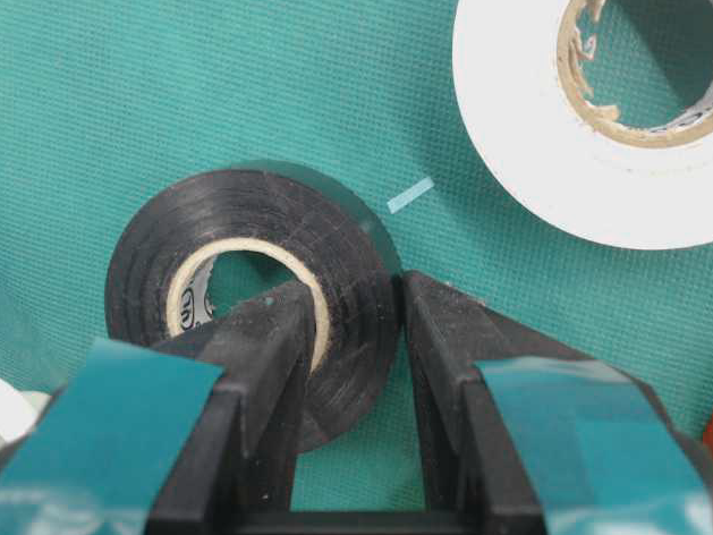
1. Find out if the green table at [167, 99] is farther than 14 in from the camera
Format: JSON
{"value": false}
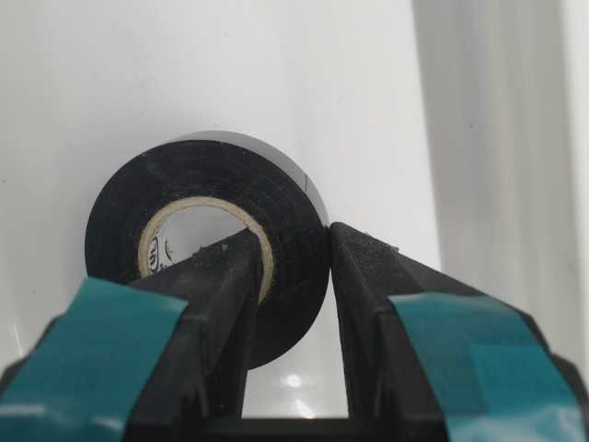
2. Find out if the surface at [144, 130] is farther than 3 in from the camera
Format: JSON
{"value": true}
